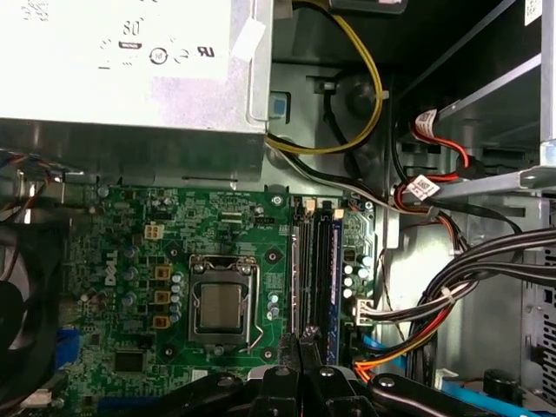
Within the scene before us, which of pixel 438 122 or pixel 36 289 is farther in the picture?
pixel 438 122

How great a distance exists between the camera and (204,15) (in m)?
0.126

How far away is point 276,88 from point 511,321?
28.5 cm

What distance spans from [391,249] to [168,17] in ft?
0.774

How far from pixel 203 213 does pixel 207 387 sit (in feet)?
0.593

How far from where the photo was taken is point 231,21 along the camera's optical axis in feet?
0.417

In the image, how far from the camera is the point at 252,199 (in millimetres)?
268

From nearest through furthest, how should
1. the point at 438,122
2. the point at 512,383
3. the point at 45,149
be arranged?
the point at 45,149
the point at 438,122
the point at 512,383

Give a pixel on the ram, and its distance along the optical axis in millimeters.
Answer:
(319, 270), 264 millimeters

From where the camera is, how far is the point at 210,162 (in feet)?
0.653

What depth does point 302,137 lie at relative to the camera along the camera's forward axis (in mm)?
283

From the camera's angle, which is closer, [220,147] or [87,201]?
[220,147]

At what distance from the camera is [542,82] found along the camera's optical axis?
0.447 feet

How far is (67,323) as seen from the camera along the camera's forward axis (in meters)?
0.252

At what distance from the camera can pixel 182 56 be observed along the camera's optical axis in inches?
4.94

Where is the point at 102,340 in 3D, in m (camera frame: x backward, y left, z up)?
(-0.257, 0.132, -0.096)

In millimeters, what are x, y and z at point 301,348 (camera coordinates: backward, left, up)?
(-132, -10, -52)

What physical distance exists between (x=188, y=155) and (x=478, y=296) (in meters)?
0.271

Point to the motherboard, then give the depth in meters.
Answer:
(130, 252), 0.258 meters
